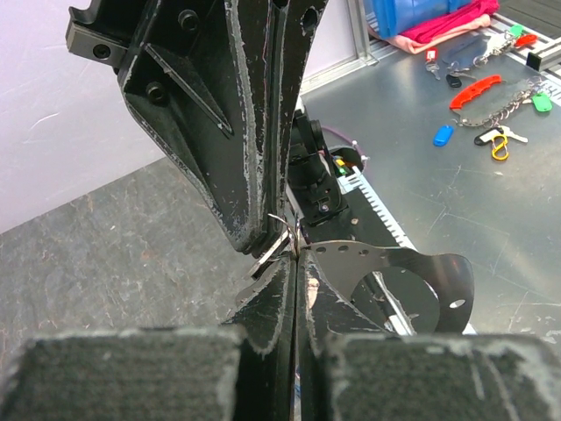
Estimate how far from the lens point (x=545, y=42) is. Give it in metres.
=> The camera is 0.696 m from point (x=545, y=42).
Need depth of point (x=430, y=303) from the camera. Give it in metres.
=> Depth: 0.457 m.
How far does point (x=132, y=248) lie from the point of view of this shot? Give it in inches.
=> About 27.3 in.
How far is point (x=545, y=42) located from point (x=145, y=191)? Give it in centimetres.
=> Estimated: 84.3 cm.
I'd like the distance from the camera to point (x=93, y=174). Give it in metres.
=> Point (x=93, y=174) sits about 0.876 m away.
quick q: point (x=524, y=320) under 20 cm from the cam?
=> No.
